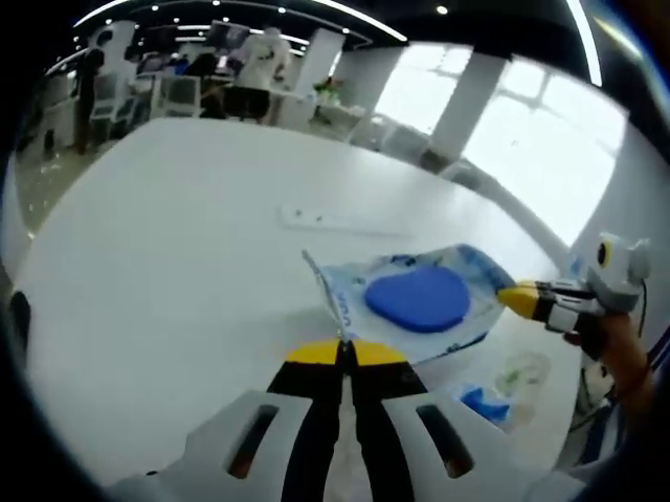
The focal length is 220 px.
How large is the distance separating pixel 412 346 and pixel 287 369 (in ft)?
0.307

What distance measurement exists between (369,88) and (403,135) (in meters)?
2.839

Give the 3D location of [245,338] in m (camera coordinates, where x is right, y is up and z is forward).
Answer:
(-0.083, -0.078, 0.162)

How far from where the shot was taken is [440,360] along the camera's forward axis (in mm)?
213

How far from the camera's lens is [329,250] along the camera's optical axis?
11.54 inches

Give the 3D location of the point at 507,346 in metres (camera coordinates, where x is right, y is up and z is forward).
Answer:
(0.269, -0.167, 0.265)

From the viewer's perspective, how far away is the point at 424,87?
2768mm

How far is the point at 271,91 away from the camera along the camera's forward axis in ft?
7.016

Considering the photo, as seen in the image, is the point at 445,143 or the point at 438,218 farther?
the point at 445,143

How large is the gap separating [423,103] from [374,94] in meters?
1.443

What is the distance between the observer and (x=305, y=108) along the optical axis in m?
2.401

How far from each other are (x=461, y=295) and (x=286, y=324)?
0.534 ft

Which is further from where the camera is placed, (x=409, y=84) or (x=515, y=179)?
(x=409, y=84)

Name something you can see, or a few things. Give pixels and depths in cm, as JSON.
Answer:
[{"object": "white tabletop", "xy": [188, 241], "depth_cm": 21.0}]

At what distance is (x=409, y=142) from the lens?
2.171 meters

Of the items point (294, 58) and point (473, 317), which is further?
point (294, 58)

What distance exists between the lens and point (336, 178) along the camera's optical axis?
503mm

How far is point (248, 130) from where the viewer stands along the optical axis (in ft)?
1.957
